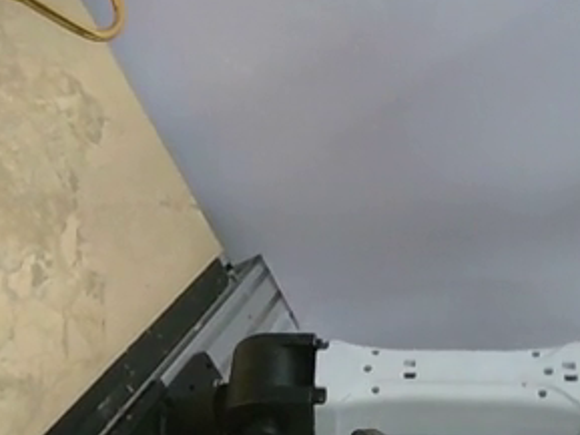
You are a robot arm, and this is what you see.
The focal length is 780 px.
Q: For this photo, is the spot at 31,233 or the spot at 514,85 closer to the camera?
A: the spot at 31,233
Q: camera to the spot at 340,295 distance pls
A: roughly 89 centimetres
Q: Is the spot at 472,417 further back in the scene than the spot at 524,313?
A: no
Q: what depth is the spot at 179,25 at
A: roughly 83 centimetres
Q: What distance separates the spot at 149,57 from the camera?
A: roughly 85 centimetres
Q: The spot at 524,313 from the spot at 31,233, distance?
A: roughly 51 centimetres
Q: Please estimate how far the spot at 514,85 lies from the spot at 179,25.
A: roughly 33 centimetres
